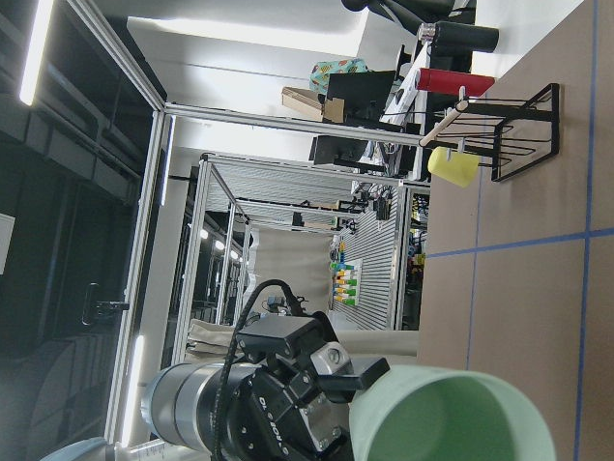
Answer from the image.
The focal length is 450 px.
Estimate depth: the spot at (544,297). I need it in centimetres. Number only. 76
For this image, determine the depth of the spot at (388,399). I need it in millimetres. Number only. 207
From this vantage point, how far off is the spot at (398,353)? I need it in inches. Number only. 78
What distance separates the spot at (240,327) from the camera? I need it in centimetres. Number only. 33
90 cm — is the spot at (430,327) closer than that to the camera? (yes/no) no
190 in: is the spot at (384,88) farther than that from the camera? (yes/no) no
